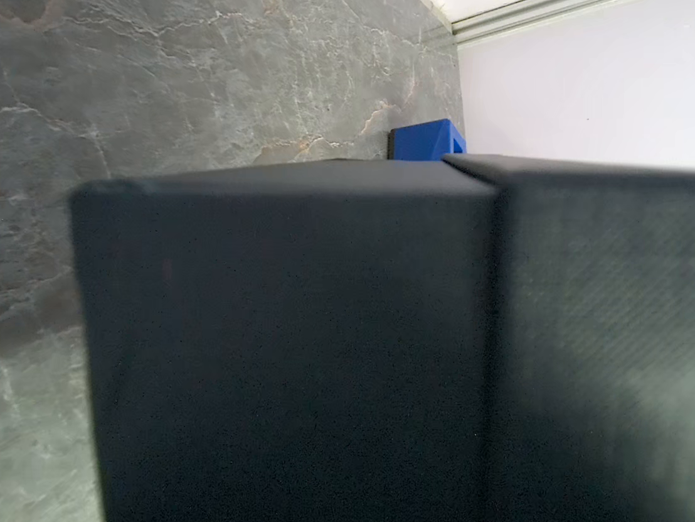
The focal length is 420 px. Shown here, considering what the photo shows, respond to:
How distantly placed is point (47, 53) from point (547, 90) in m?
0.709

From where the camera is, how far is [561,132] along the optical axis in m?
0.677

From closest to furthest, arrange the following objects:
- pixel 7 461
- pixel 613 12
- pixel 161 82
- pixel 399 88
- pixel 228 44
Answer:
pixel 7 461 < pixel 161 82 < pixel 228 44 < pixel 399 88 < pixel 613 12

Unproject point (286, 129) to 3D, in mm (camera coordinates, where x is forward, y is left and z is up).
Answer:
(298, 42, 88)

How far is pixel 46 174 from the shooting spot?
17.2 centimetres

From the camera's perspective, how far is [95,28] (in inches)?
7.39

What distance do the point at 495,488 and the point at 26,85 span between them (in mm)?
202

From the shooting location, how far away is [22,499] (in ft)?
0.544

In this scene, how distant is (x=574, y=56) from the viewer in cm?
65.4

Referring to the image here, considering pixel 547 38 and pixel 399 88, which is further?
pixel 547 38

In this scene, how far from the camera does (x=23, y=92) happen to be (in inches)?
6.51

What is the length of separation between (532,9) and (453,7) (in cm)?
13.4

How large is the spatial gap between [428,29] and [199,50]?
425 millimetres

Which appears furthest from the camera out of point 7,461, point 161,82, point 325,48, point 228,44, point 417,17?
point 417,17

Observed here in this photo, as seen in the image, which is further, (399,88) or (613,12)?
(613,12)

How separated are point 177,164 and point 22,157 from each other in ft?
0.221

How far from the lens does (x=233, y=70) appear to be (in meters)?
0.256

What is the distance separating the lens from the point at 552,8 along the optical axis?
0.643m

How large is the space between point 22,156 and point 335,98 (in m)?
0.238

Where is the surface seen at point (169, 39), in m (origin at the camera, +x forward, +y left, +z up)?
(0.219, 0.092, 0.108)

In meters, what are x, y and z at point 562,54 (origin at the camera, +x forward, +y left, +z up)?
(0.662, -0.357, 0.319)

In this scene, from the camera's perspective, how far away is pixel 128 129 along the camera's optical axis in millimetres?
200

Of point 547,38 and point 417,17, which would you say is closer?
point 417,17
